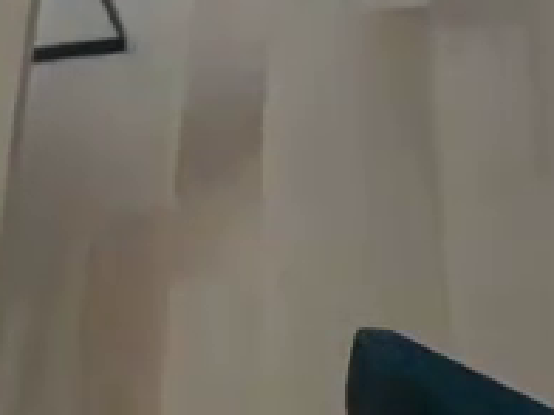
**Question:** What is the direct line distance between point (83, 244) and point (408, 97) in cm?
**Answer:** 20.1 cm

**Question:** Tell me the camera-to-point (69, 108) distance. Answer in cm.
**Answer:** 57.7 cm

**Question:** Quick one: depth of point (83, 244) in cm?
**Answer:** 52.8 cm

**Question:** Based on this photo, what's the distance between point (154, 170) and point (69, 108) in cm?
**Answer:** 7.9 cm

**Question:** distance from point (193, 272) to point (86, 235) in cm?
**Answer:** 7.1 cm

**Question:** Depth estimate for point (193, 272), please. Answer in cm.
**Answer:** 50.9 cm

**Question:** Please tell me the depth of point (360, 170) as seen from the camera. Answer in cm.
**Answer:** 52.4 cm

